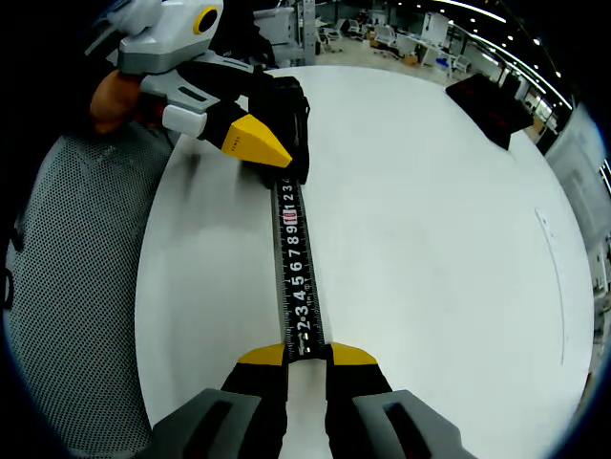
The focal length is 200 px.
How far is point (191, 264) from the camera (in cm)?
14.7
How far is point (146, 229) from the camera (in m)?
0.161
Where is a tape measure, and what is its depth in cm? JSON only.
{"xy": [304, 337], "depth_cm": 10.7}
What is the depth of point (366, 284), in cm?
14.1
